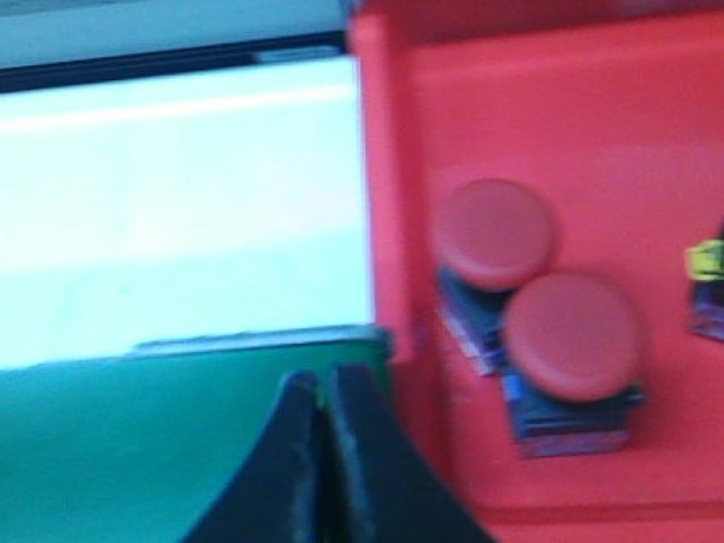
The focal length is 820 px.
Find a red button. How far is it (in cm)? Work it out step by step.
Pixel: (572, 329)
Opposite edges: (506, 337), (641, 337)
Apparent size = 641 - 506 = 135 px
Actual size ~ 3.6 cm
Distance = focal length * actual size / apparent size = 820 * 3.6 / 135 = 21.9 cm
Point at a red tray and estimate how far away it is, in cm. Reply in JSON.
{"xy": [620, 81], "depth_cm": 36.4}
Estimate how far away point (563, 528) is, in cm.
24.7
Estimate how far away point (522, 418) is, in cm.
26.1
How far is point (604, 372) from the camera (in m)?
0.224
